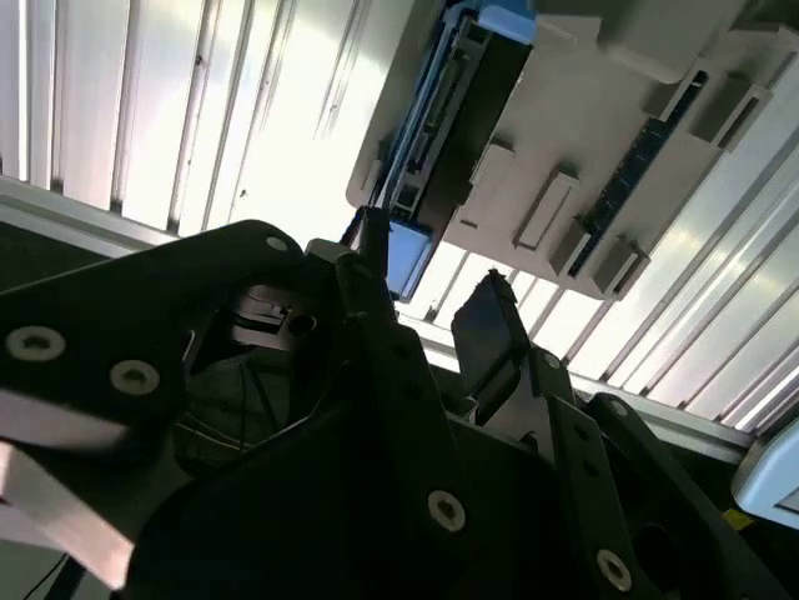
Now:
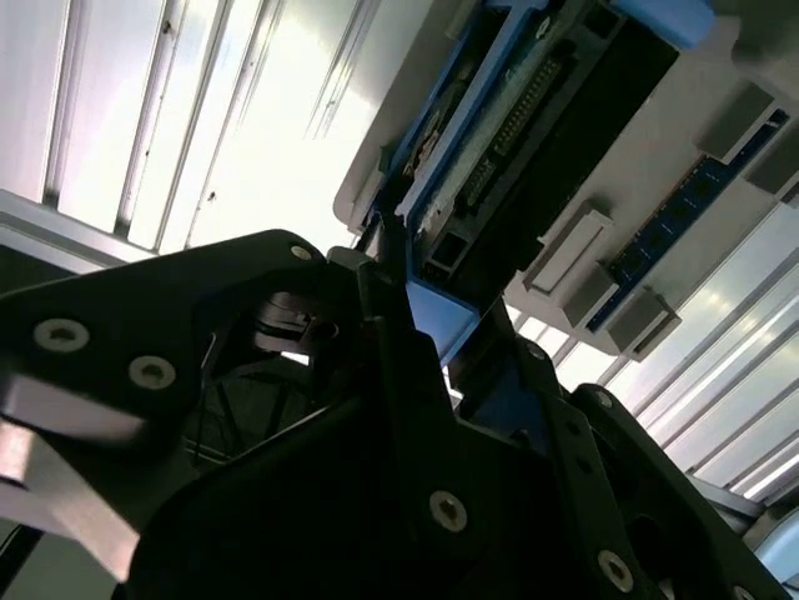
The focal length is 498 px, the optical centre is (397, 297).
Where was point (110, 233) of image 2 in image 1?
[163, 230]
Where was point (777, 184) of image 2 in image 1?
[712, 133]
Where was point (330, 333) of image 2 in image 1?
moved
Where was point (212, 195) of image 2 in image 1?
[243, 192]
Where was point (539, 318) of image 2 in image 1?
[528, 271]
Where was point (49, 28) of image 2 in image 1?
[109, 71]
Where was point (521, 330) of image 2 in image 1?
[514, 285]
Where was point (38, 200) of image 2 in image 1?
[106, 208]
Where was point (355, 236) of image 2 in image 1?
hidden
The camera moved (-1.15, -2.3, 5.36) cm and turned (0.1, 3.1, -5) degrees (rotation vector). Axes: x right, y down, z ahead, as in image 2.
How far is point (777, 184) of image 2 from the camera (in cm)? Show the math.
Same point in image 1: (712, 133)
Lens distortion: small
With the camera's turn undone = (712, 133) rotated by (-0.1, -3.1, 5) degrees = (688, 165)
Disparity in x = 688 - 777 = -89 px
Pixels from centre = 688 - 397 = 291 px
Depth = (focal length * move right - pixels from centre * move ahead) / disparity = (498 * (-1.15) - 291 * 5.36) / (-89) = (-572.7 - 1559.76) / (-89) = -2132.46 / (-89) = 24.0 cm
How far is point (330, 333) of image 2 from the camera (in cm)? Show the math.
Same point in image 1: it moved, so can't triangulate
Depth by eye ≈ 11.1 cm
